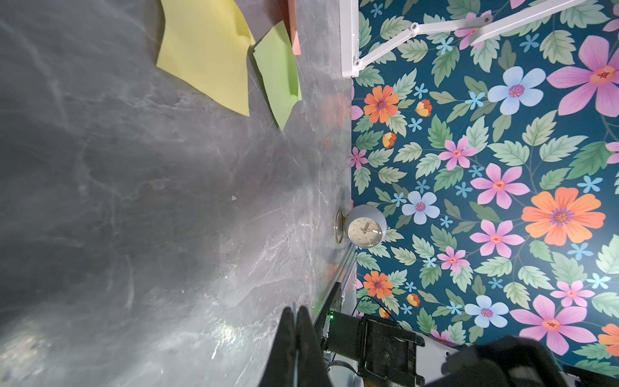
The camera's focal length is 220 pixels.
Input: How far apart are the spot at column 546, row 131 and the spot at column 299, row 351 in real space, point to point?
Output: 66.6 cm.
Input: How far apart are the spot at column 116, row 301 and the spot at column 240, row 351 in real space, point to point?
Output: 12.8 cm.
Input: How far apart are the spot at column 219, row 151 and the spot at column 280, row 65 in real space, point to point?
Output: 12.2 cm.
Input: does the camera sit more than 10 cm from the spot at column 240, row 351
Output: Yes.
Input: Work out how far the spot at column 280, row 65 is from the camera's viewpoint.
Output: 22.6 cm.
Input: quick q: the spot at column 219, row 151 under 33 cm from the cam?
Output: Yes.
